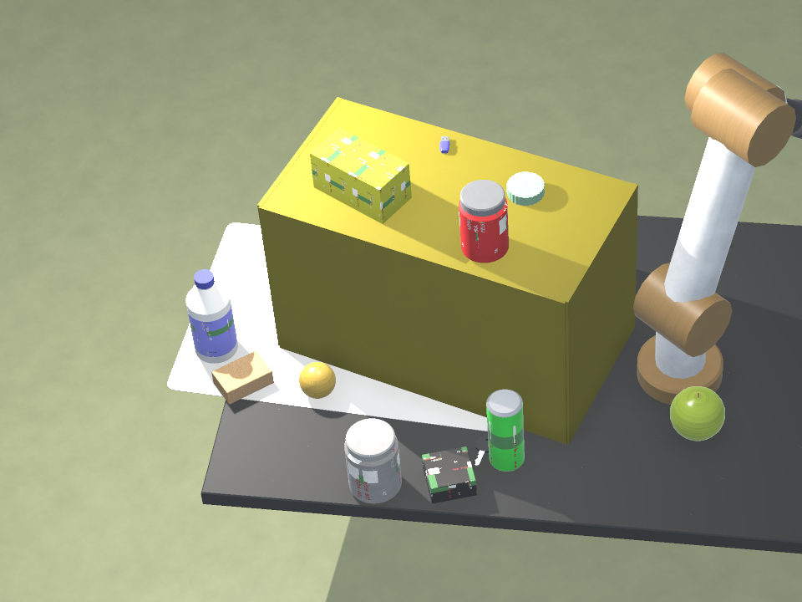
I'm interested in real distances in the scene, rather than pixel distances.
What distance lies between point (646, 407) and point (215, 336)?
672 mm

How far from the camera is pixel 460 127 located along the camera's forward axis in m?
4.893

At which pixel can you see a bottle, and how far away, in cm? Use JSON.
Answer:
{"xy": [211, 319], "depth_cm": 348.0}

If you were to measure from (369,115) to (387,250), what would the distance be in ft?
0.936

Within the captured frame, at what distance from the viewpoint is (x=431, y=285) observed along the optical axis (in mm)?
3281

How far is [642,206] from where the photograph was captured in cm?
469.6

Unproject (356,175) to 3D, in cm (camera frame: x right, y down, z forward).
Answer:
(-6.5, -18.2, 327.1)

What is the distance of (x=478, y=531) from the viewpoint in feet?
13.613

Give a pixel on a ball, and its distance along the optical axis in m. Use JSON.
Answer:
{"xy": [317, 380], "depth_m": 3.450}

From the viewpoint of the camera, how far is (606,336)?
3415 mm

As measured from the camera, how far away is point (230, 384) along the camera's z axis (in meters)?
3.483

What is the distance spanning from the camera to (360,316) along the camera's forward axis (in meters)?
3.412

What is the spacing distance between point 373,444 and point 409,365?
20.5 centimetres

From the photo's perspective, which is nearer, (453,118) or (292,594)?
(292,594)

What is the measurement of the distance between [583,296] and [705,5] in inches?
80.47

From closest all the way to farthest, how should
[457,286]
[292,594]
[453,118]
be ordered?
[457,286] → [292,594] → [453,118]

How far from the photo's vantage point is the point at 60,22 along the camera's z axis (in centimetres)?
521.9

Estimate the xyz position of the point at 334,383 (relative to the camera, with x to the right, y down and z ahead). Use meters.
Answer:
(-0.102, 0.126, 3.470)

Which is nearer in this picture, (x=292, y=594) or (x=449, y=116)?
(x=292, y=594)
